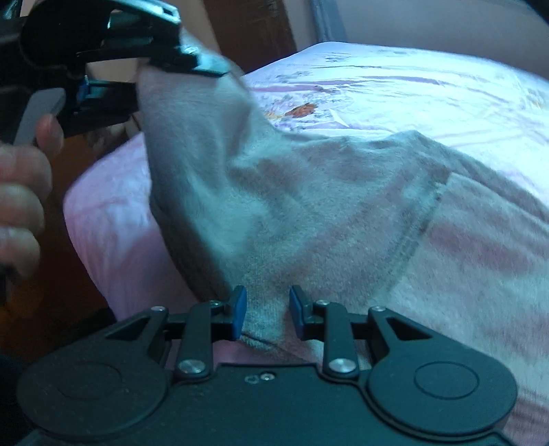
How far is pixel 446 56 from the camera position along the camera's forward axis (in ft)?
2.08

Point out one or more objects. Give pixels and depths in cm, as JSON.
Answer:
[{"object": "dark wooden door", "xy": [247, 27], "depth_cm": 162.4}, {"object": "grey-brown fleece pants", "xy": [326, 205], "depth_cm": 19.9}, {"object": "pink bed sheet", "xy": [411, 85], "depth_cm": 39.8}]

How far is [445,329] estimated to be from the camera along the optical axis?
0.361 ft

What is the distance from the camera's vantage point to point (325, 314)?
9.0 centimetres

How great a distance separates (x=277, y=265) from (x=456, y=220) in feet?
0.44

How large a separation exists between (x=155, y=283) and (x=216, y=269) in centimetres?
8.2

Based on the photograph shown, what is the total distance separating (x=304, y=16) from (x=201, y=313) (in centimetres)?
204.6

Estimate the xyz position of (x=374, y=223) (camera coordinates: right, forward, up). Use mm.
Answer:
(75, 173, 8)

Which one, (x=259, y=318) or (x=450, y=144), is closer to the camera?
(x=259, y=318)

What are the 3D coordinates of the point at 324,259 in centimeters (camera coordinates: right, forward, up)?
(3.6, 16.6, -1.7)

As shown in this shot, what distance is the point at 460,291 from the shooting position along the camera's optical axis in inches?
4.67

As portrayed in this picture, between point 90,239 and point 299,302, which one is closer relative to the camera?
point 299,302

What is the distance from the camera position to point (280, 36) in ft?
5.12

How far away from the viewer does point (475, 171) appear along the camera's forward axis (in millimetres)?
171

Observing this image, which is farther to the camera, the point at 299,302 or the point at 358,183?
the point at 358,183

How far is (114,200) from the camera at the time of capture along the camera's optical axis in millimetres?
358

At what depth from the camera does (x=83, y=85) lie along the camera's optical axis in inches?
4.02

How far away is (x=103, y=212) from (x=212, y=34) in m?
2.40
